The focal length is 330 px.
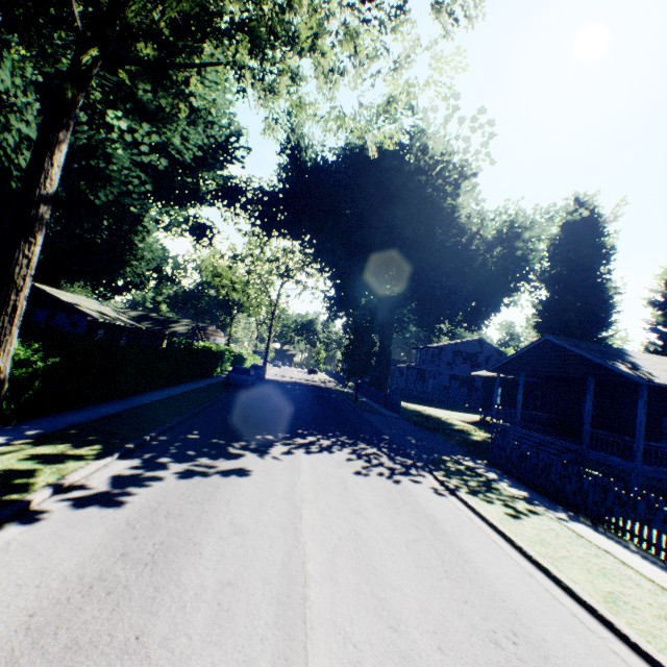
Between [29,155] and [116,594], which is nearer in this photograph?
[116,594]

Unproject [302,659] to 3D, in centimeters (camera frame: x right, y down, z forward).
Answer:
(-32, 335, 343)

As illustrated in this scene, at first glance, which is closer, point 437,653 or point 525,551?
point 437,653

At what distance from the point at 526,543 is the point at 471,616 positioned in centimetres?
313

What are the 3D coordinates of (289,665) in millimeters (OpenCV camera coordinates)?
(-443, 3318, 3334)

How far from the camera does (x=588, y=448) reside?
15875mm

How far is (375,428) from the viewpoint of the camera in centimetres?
1789

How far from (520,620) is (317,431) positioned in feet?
34.6

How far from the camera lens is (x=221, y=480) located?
761 cm

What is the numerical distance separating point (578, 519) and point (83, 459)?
12203mm

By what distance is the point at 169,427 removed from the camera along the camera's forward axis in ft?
36.6

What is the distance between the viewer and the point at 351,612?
4203 millimetres

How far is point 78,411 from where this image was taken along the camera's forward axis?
11125mm

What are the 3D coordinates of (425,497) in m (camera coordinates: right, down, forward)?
(2.43, 4.33, 8.80)

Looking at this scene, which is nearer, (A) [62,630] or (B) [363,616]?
(A) [62,630]

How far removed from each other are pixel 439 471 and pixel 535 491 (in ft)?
9.94

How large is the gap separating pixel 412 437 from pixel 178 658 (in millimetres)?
14950

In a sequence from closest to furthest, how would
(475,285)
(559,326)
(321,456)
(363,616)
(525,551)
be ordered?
1. (363,616)
2. (525,551)
3. (321,456)
4. (559,326)
5. (475,285)

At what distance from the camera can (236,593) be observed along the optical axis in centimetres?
419

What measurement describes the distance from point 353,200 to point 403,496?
93.3ft

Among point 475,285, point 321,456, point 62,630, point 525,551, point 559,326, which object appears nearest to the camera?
point 62,630

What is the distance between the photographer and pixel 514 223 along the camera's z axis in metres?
26.6

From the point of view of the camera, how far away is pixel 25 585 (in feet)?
12.4
